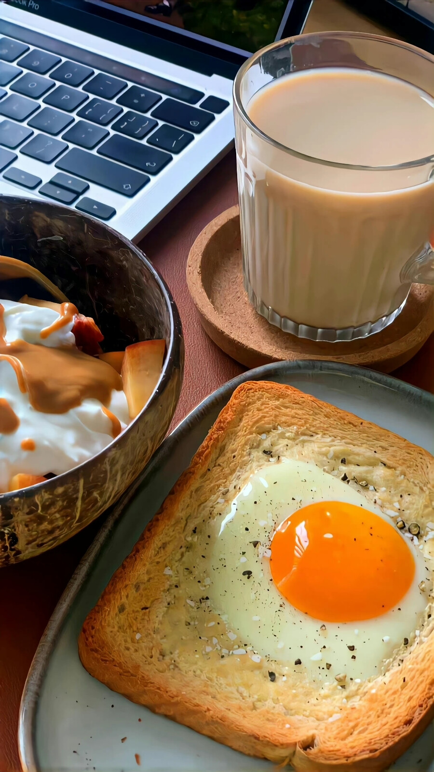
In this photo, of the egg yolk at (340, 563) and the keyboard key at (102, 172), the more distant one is the keyboard key.
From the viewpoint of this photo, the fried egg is 0.280 metres away.
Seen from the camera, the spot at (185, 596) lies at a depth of 0.278 metres.
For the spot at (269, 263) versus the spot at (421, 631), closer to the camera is the spot at (421, 631).
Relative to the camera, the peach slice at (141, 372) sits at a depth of 0.277 metres.
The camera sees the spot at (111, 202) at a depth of 0.380 metres.
